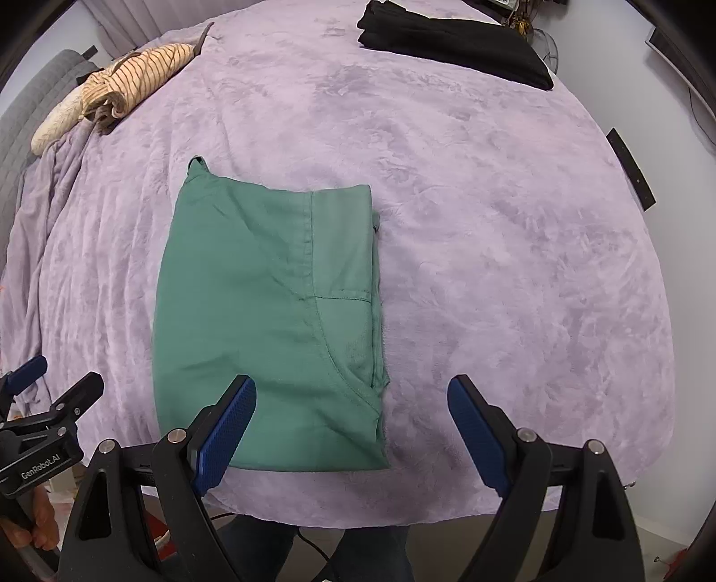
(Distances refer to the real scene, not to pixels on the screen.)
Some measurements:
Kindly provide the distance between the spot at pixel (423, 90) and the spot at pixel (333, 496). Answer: about 0.586 m
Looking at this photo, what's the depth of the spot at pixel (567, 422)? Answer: about 0.220 m
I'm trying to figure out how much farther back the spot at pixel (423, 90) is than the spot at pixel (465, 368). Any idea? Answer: about 0.098 m
